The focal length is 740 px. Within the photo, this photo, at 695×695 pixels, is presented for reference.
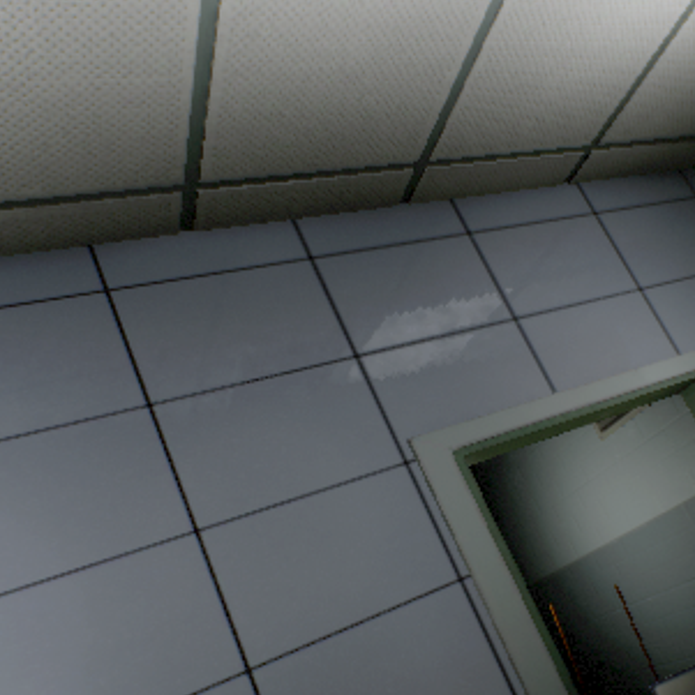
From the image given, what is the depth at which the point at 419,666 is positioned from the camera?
242 cm

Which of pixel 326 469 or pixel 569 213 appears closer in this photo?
pixel 326 469

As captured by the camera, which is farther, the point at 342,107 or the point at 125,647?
the point at 342,107

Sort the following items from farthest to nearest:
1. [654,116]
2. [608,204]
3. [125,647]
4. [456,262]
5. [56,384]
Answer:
1. [608,204]
2. [654,116]
3. [456,262]
4. [56,384]
5. [125,647]

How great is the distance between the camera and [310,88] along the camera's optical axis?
2701mm

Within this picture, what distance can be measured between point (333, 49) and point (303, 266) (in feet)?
2.91

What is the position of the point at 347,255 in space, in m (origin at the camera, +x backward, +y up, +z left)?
(-3.28, 0.38, -0.02)

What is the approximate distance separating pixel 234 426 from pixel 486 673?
4.14ft

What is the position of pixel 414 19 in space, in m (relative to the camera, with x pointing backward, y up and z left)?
(-2.60, 1.08, -0.24)

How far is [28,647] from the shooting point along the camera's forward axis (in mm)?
2201

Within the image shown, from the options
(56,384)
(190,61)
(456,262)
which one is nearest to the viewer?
(190,61)

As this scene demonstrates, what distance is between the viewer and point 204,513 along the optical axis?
253cm

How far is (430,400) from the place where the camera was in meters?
3.00

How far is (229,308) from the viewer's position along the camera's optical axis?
299 cm

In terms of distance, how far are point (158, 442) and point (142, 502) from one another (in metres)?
0.22

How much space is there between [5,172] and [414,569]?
1857mm

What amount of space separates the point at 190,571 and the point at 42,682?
0.51 metres

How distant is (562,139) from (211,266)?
1.76 meters

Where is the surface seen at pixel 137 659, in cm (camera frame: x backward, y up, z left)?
(-224, -95, 63)

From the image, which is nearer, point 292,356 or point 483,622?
point 483,622

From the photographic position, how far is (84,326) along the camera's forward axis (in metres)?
2.79

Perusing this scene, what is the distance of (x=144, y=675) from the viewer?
2225mm

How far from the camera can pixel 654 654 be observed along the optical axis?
526 centimetres
